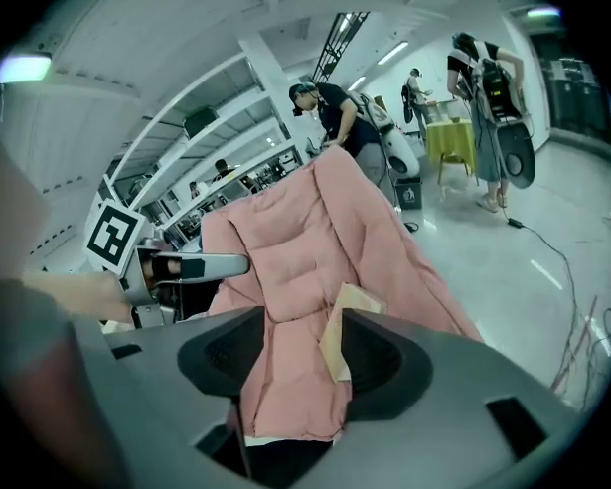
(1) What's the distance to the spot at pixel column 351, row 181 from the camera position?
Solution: 398 mm.
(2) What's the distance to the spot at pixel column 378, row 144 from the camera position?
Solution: 789 mm.
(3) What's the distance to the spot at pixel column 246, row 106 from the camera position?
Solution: 806 mm.
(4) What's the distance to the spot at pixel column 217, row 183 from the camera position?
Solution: 1064 mm.
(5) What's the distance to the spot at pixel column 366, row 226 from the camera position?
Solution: 382 mm.
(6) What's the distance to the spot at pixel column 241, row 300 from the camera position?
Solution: 489 mm.
